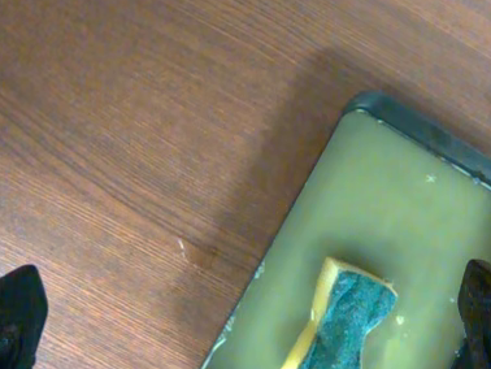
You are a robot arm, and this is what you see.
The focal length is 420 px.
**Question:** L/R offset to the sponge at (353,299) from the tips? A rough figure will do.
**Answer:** 7 centimetres to the right

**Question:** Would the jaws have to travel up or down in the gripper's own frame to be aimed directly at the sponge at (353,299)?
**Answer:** down

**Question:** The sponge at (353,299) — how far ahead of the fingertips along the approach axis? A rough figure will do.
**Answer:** 15 centimetres

